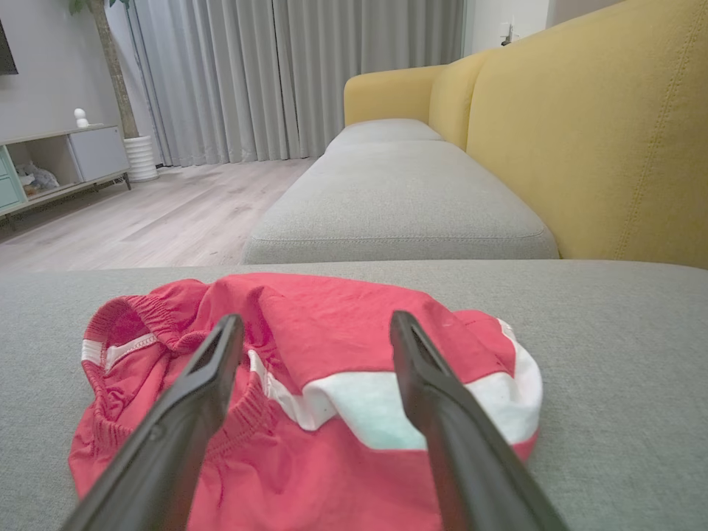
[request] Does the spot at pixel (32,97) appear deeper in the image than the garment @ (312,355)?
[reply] Yes.
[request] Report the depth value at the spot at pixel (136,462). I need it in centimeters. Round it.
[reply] 6 centimeters.
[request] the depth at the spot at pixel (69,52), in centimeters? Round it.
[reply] 258 centimeters.
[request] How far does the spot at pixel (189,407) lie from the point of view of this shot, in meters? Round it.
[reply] 0.07 meters.
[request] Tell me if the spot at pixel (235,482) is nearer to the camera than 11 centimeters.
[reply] No.
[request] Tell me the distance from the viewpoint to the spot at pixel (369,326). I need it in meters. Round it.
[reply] 0.23 meters.
